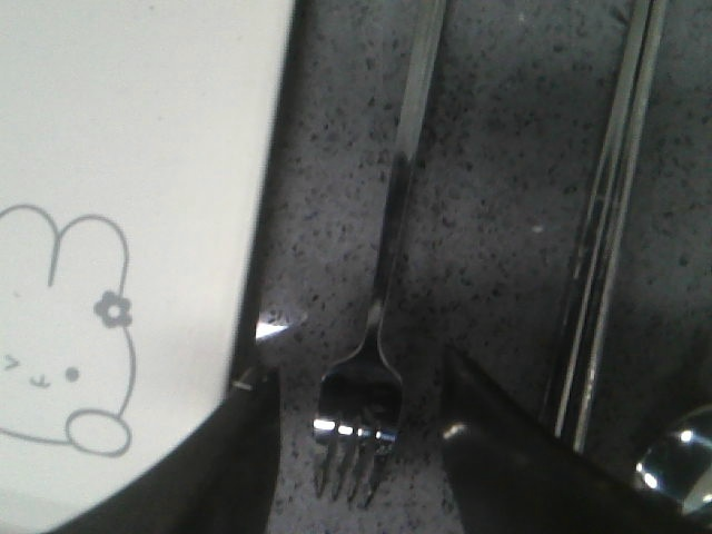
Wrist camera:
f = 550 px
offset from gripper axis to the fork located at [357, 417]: left 2 mm, down 32 mm
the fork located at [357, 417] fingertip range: 50 mm
